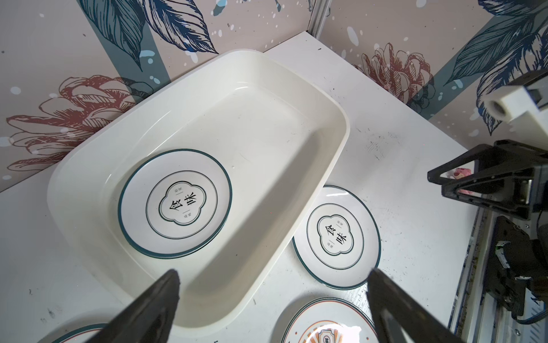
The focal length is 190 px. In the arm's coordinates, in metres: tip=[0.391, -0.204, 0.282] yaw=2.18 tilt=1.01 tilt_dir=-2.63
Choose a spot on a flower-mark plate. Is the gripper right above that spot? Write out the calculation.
Flower-mark plate: at (330, 320)
Going straight down, the gripper lands at: (250, 286)
Offset right in the picture ~ 0.137 m
Offset up in the picture ~ -0.046 m
Picture right, in the arm's axes = (cos(yaw), sin(yaw)) = (cos(2.18), sin(2.18)) = (-0.572, 0.820)
Picture up, in the arm's axes = (-sin(yaw), cos(yaw)) = (-0.820, -0.572)
Move = offset right * picture right + offset up * picture up = 0.137 * (-0.572, 0.820) + (-0.046) * (-0.820, -0.572) = (-0.041, 0.139) m
Goal = tip + move = (0.391, -0.204) + (-0.041, 0.139) = (0.350, -0.065) m
Distance to move = sqrt((-0.041)**2 + 0.139**2) = 0.145 m
Lined up (within 0.02 m)? 0.145 >= 0.02, so no
